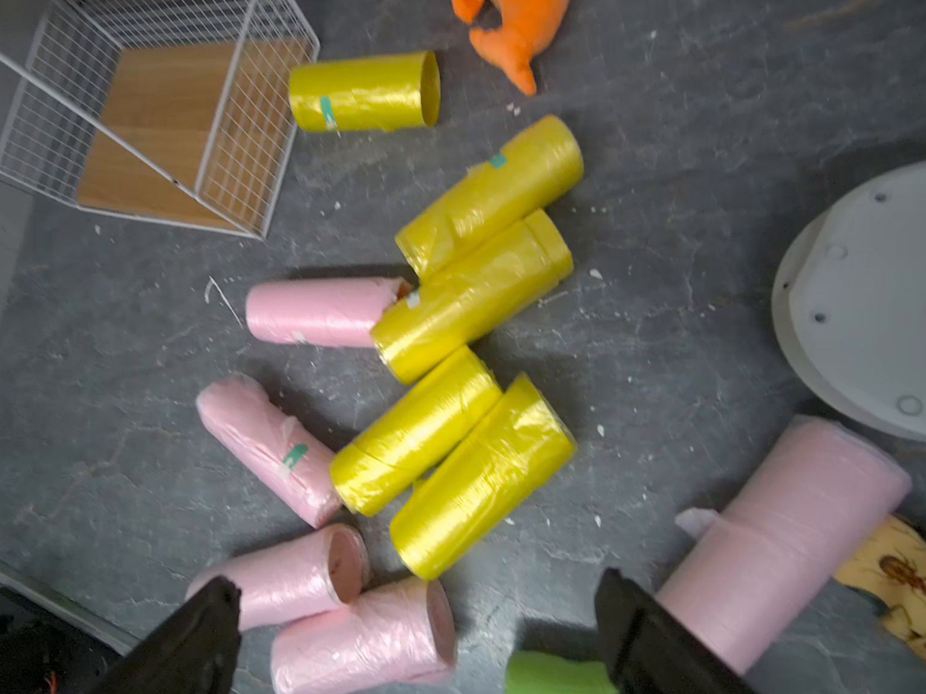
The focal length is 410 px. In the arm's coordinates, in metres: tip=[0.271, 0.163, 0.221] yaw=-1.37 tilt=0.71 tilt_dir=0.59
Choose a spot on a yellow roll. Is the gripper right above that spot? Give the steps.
Yellow roll: pixel (518, 444)
Where the gripper would land: (515, 503)
Offset right in the image ≈ 0.005 m
Offset up in the image ≈ 0.034 m
Image right, in the arm's axes = (cos(yaw), sin(yaw)) = (cos(-1.37), sin(-1.37)) = (0.199, -0.980)
Image up, in the arm's axes = (-sin(yaw), cos(yaw)) = (0.980, 0.199)
Move = offset right × image right + offset up × image up = 0.005 × (0.199, -0.980) + 0.034 × (0.980, 0.199) = (0.034, 0.002) m
Target = tip + move = (0.271, 0.163) + (0.034, 0.002) = (0.305, 0.165) m
Distance to move = √(0.034² + 0.002²) = 0.034 m
Lined up (within 0.02 m)? 0.034 ≥ 0.02, so no
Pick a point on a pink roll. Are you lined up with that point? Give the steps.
Pink roll: pixel (829, 485)
Where the gripper would land: (515, 503)
Offset right in the image ≈ 0.157 m
Offset up in the image ≈ 0.016 m
Image right, in the arm's axes = (cos(yaw), sin(yaw)) = (cos(-1.37), sin(-1.37)) = (0.199, -0.980)
Image up, in the arm's axes = (-sin(yaw), cos(yaw)) = (0.980, 0.199)
Move = offset right × image right + offset up × image up = 0.157 × (0.199, -0.980) + 0.016 × (0.980, 0.199) = (0.047, -0.151) m
Target = tip + move = (0.271, 0.163) + (0.047, -0.151) = (0.318, 0.012) m
Distance to move = √(0.047² + (-0.151)²) = 0.158 m
Lined up (within 0.02 m)? 0.158 ≥ 0.02, so no
